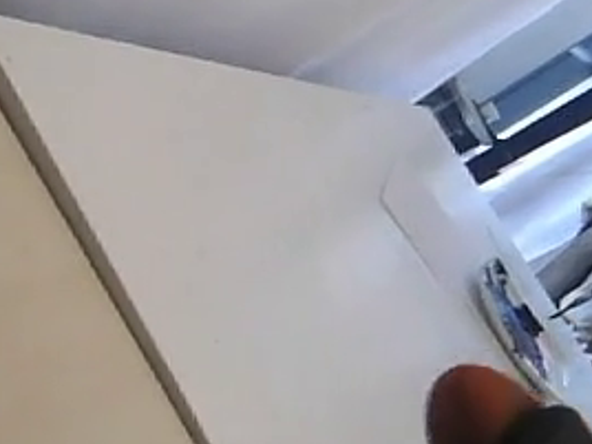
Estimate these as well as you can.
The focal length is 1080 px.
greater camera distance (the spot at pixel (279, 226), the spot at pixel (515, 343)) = the spot at pixel (515, 343)
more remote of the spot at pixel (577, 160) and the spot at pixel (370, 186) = the spot at pixel (577, 160)
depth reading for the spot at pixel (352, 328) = 4 ft
